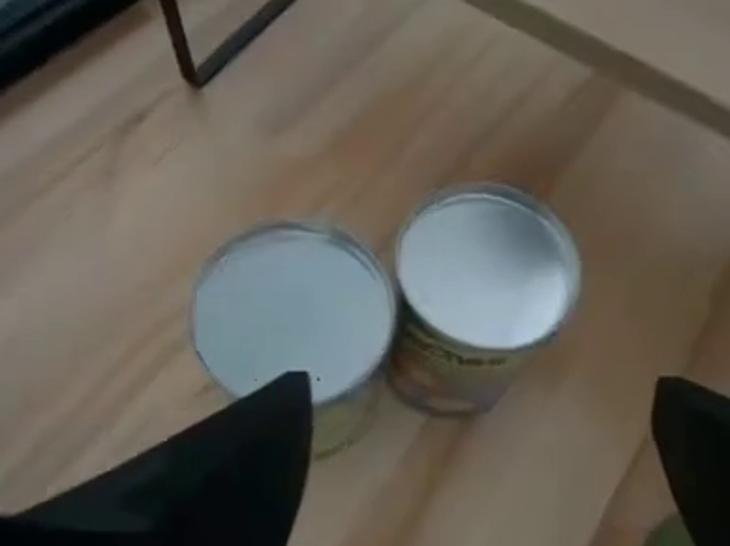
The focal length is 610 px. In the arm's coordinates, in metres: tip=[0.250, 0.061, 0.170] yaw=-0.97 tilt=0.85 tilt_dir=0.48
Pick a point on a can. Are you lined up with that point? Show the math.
Can: pixel (485, 244)
Where the gripper would land if it went straight down: (410, 537)
Offset right in the image ≈ 0.017 m
Offset up in the image ≈ 0.092 m
Image right, in the arm's axes = (cos(yaw), sin(yaw)) = (cos(-0.97), sin(-0.97)) = (0.565, -0.825)
Image up, in the arm's axes = (-sin(yaw), cos(yaw)) = (0.825, 0.565)
Move = offset right · image right + offset up · image up = 0.017 · (0.565, -0.825) + 0.092 · (0.825, 0.565) = (0.086, 0.038) m
New position = tip + move = (0.250, 0.061) + (0.086, 0.038) = (0.336, 0.099) m
Distance to move = √(0.086² + 0.038²) = 0.094 m
Lined up (within 0.02 m)? 0.094 ≥ 0.02, so no
